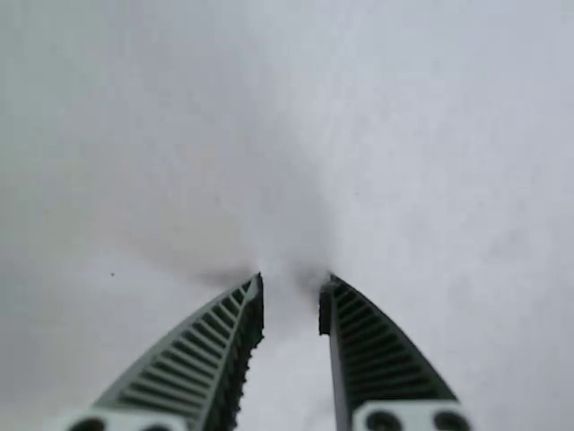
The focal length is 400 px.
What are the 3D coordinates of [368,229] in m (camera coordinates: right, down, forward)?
(0.024, 0.004, 0.121)

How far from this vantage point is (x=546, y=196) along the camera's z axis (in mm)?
120

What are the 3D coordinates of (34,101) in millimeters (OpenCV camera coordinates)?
(-67, -30, 108)

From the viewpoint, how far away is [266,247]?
12.1 centimetres

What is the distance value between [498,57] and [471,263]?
0.059m

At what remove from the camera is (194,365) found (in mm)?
90

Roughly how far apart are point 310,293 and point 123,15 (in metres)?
0.092

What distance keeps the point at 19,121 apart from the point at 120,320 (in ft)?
0.208

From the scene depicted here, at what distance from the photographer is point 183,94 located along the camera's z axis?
109 mm

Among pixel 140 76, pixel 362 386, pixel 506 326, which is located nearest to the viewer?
pixel 362 386

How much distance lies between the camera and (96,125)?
0.110 metres

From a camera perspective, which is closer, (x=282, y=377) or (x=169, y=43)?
(x=169, y=43)

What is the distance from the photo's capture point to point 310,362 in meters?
0.132

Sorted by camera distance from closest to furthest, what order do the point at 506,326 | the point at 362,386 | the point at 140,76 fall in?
the point at 362,386
the point at 140,76
the point at 506,326

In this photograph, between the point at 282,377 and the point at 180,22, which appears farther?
the point at 282,377

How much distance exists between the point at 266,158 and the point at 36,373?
102mm

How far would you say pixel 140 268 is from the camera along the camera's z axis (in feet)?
0.400

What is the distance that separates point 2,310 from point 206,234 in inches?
2.67

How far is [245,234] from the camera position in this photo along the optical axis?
0.394 ft

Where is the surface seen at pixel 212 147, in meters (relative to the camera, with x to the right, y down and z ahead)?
(-0.021, -0.019, 0.113)

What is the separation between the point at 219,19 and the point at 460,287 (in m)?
0.104

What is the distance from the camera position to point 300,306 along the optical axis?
5.00 inches

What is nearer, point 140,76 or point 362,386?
point 362,386
